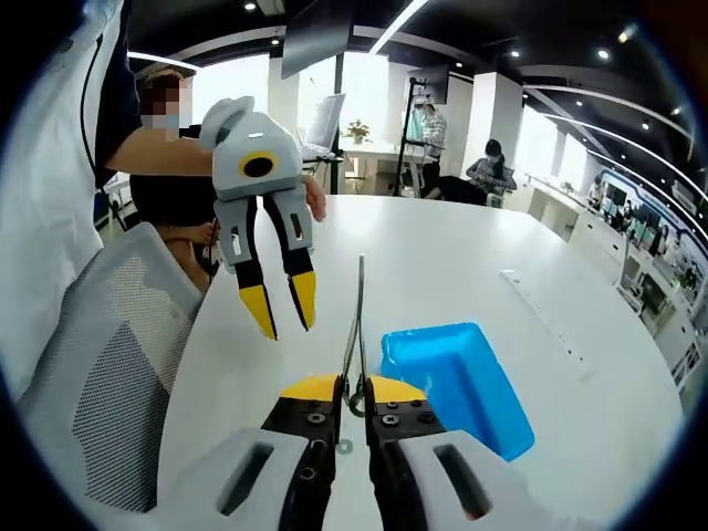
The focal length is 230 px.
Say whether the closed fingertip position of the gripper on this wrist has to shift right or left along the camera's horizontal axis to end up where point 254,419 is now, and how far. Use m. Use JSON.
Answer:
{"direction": "left", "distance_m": 0.107}

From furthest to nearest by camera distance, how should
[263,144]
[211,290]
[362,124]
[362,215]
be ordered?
1. [362,124]
2. [362,215]
3. [211,290]
4. [263,144]

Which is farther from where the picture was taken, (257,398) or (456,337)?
(456,337)

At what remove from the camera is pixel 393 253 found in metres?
0.470

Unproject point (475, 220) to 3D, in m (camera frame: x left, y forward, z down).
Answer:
(-0.394, 0.693, -0.169)

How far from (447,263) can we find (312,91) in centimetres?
386.4

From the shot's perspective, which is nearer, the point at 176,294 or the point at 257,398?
the point at 257,398

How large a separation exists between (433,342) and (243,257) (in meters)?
0.218

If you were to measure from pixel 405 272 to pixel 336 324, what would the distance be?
0.175 m

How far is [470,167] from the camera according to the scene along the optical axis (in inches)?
79.11

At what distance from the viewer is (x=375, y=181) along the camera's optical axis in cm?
278.8

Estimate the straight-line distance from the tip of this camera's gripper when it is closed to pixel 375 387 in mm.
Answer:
31

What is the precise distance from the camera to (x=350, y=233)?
527mm

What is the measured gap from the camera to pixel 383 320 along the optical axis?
322 mm

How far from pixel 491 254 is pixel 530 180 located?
2.914 meters

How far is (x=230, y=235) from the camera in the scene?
0.176 metres

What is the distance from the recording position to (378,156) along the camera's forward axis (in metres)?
2.070

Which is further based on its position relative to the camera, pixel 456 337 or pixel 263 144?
pixel 456 337

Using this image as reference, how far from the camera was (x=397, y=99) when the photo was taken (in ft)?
10.126

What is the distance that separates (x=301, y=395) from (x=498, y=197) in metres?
2.382

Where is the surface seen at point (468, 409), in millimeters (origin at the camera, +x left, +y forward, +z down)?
(-126, 208, 155)

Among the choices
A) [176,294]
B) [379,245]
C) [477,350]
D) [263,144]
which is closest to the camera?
[263,144]

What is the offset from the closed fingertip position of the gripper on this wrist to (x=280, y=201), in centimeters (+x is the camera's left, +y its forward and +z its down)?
(7.2, 7.0, -12.4)

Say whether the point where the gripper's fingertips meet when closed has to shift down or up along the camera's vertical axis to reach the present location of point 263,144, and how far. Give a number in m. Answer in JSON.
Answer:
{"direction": "up", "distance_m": 0.153}

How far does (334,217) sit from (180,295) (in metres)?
0.417

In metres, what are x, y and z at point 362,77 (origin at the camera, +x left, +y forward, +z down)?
(-0.102, 2.884, -3.196)

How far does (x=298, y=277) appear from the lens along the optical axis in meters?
0.192
